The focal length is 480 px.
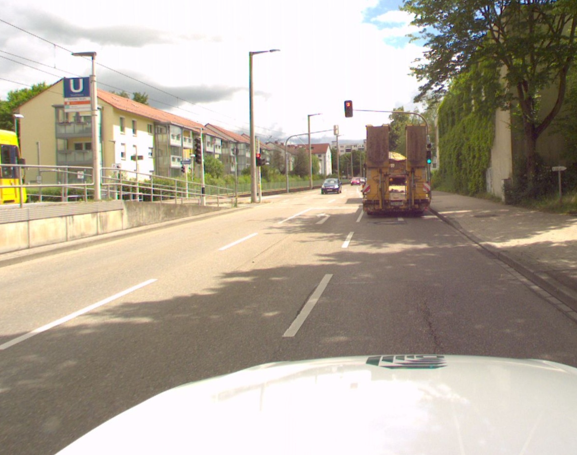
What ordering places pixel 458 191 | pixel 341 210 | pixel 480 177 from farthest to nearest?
1. pixel 458 191
2. pixel 480 177
3. pixel 341 210

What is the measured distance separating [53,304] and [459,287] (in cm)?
528

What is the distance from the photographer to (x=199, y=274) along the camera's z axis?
858cm

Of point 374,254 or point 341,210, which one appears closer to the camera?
point 374,254

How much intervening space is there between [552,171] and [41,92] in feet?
198

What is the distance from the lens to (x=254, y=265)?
8981 millimetres

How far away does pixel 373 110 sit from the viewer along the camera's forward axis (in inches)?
1144

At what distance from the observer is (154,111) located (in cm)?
6848

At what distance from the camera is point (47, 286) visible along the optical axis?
8.24 meters

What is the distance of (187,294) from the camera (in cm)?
707

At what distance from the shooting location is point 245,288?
23.7 ft

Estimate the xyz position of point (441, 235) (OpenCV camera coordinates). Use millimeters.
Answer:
(4033, 248, 12059)

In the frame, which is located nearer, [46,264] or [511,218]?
[46,264]

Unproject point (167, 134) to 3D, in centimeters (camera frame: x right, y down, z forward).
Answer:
(-1332, -1082, 5950)

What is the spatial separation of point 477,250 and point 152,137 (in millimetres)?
54698

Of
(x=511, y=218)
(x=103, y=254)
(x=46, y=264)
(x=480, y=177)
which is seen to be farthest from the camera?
(x=480, y=177)

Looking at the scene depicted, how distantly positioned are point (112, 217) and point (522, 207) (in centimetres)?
1366

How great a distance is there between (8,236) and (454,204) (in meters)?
17.5

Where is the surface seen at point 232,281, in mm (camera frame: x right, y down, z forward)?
(-739, 782, 7757)

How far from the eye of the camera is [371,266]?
823 cm

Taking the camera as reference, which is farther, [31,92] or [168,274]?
[31,92]

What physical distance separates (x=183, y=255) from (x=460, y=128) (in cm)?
2607

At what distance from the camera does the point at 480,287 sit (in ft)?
20.5
